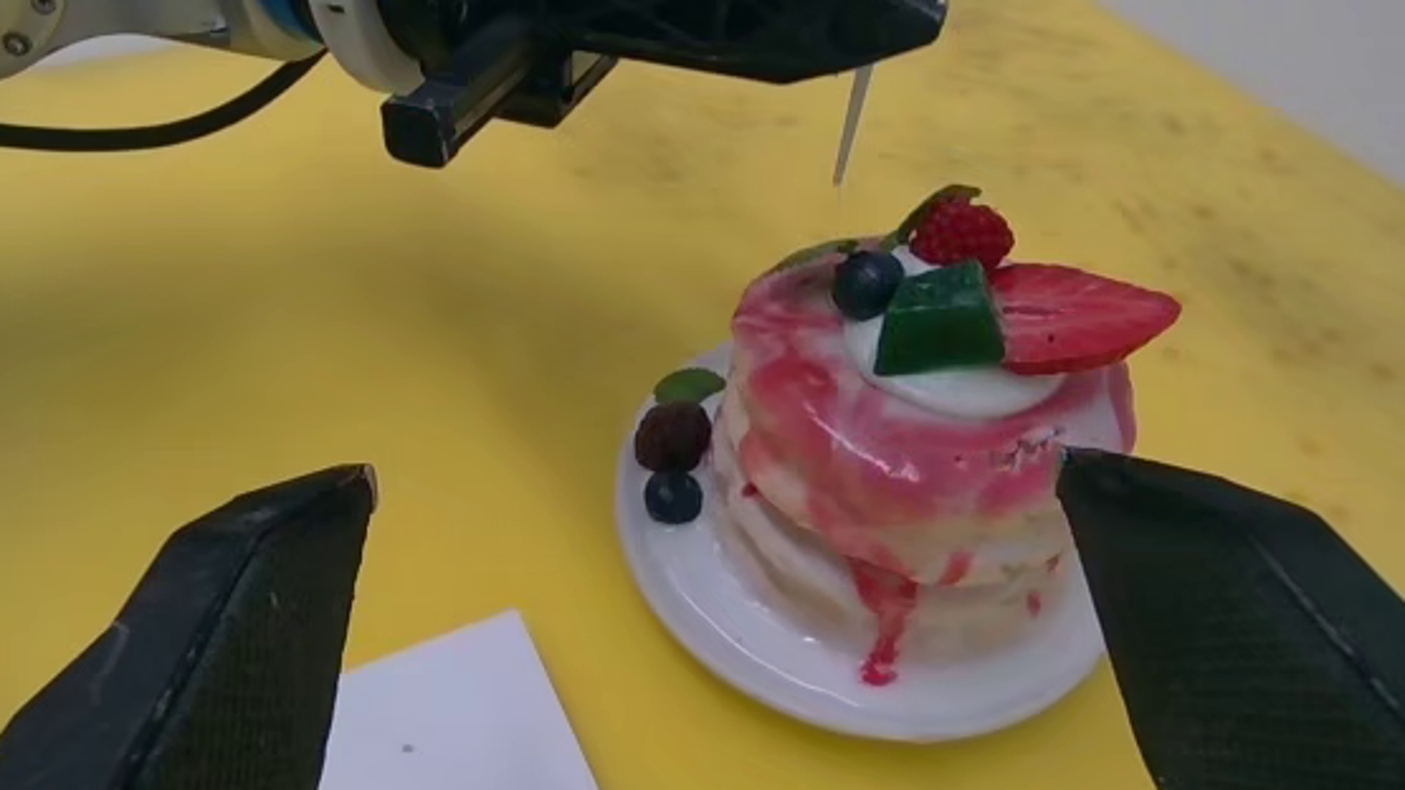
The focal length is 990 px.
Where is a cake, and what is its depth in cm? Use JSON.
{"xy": [915, 378], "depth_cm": 19.3}
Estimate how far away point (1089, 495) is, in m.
0.098
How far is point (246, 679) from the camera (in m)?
0.070
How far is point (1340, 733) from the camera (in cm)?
6.3
